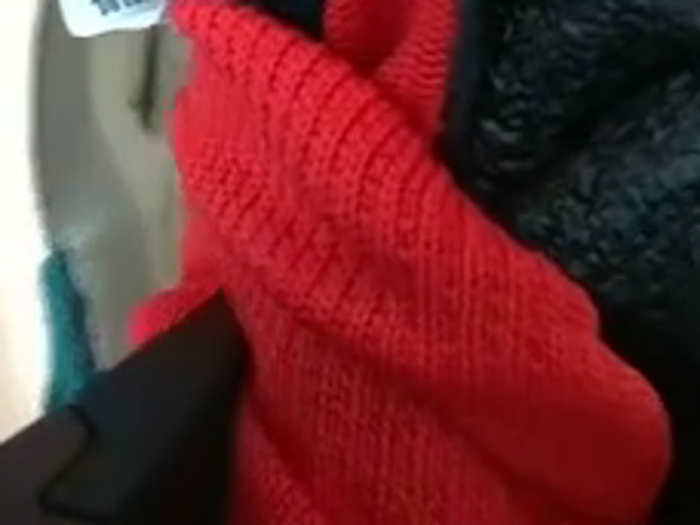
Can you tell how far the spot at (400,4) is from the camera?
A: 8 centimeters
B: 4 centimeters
A
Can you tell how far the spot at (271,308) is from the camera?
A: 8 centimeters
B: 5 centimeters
A
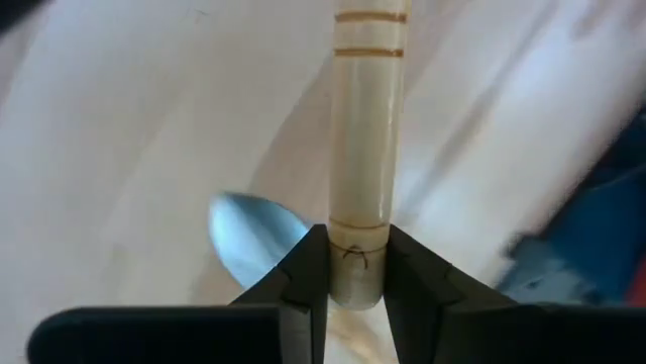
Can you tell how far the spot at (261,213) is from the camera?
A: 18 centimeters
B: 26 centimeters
A
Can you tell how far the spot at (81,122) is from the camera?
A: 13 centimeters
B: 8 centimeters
A
